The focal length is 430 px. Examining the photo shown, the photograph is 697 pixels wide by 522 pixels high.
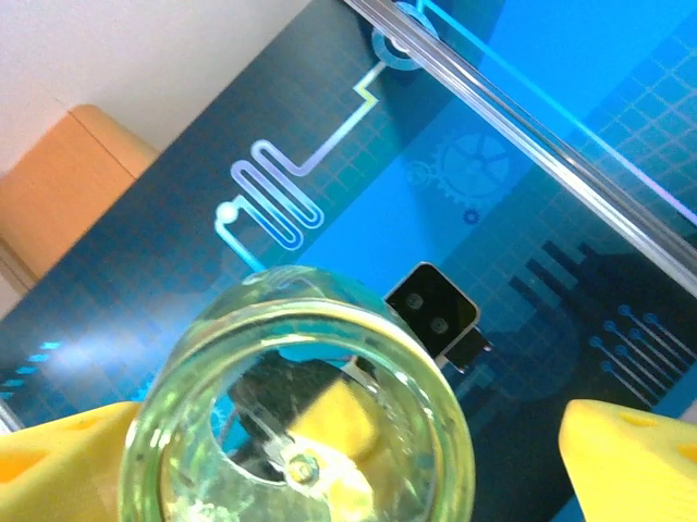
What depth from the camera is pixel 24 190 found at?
1.65m

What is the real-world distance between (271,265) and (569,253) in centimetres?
52.1

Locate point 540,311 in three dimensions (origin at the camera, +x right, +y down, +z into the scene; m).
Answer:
(0.325, 0.079, 0.725)

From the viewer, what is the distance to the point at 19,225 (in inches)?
64.10

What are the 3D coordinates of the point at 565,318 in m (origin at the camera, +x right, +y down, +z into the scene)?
(0.366, 0.090, 0.720)

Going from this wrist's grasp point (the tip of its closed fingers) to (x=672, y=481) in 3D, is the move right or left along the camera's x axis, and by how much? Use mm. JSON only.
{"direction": "right", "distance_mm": 46}

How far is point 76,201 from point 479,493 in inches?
66.51

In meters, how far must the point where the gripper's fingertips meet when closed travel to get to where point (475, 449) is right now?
0.70

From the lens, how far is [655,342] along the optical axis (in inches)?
27.71

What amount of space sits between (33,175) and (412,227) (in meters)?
1.65

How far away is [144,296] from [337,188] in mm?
408

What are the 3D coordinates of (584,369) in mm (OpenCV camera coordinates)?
(392, 174, 708)

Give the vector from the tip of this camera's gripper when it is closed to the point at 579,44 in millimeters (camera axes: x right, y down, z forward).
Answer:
(299, -324, 457)

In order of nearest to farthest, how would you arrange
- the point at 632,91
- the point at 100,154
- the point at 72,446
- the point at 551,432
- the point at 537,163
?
the point at 72,446
the point at 632,91
the point at 551,432
the point at 537,163
the point at 100,154

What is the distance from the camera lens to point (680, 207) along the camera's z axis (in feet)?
2.08

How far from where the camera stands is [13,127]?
159.2cm

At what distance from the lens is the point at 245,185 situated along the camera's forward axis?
790 mm

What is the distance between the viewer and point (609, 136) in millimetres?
634

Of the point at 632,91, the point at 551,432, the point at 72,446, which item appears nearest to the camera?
the point at 72,446

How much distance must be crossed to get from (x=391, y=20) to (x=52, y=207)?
150.8 cm

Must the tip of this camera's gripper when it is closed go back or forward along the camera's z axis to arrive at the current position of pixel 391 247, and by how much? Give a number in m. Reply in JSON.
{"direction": "forward", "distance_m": 0.665}

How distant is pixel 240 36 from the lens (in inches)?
71.05

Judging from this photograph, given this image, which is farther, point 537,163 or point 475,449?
point 537,163

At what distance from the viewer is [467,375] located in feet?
2.37

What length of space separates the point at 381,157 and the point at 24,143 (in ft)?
5.36

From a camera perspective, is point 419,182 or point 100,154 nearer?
point 419,182
